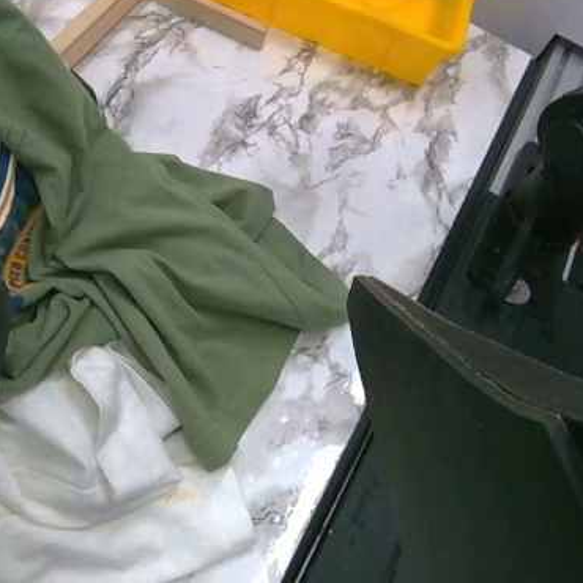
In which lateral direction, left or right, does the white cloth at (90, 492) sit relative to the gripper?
Left

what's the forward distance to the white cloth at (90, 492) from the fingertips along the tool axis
11 mm

